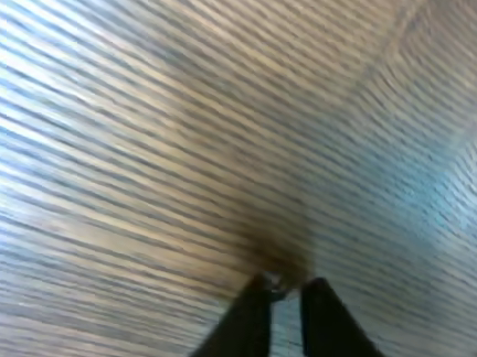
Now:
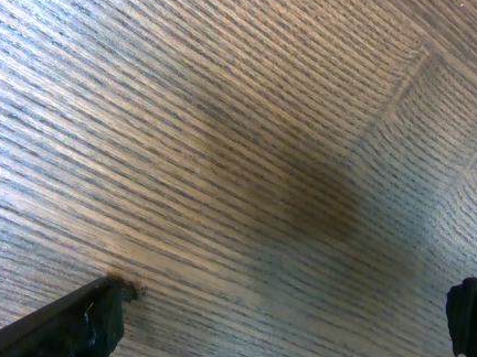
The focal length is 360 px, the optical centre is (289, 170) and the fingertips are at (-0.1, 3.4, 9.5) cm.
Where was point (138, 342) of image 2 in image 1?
[109, 336]
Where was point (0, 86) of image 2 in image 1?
out of view
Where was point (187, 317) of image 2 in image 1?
[165, 306]
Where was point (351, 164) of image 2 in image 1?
[349, 118]
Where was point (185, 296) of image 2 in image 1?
[163, 283]
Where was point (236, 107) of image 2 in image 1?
[203, 52]
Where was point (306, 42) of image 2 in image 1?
out of view
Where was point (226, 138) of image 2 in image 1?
[194, 91]
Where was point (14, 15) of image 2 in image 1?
out of view
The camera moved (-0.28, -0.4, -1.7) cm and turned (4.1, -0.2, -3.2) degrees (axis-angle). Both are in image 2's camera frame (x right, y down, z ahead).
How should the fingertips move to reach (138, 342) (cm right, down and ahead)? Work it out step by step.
Match in image 1: (109, 336)
Lens distortion: small
Corrected for the turn = (109, 336) rotated by (-4.1, 0.2, 3.2) degrees = (94, 357)
Disparity in x = 94 − 138 = -44 px
Pixels from centre = 94 − 289 = -195 px
Depth = (focal length × move right − pixels from centre × move ahead) ÷ disparity = (360 × (-0.28) − (-195) × (-1.7)) ÷ (-44) = (-100.8 − 331.5) ÷ (-44) = -432.3 ÷ (-44) = 9.8 cm
Right of the camera = (x − centre x) × depth ÷ focal length = (138 − 289) × 9.8 ÷ 360 = -4.1 cm
Down from the camera = (y − centre y) × depth ÷ focal length = (342 − 170) × 9.8 ÷ 360 = 4.7 cm
From the fingertips = (right, down, depth) − fingertips = (-4.1, 4.7, 9.8) − (-0.1, 3.4, 9.5) = (-4.0, 1.3, 0.3) cm
Between the fingers? maybe
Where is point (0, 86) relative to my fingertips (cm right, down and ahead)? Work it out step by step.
Match in image 1: out of view, so can't triangulate
Depth by eye ≈ 8.0 cm
Right of the camera ≈ -6.6 cm
Down from the camera ≈ -1.9 cm
From the fingertips = (right, down, depth) − fingertips = (-6.6, -1.9, 8.0) − (-0.1, 3.4, 9.5) = (-6.5, -5.3, -1.5) cm
Between the fingers? no
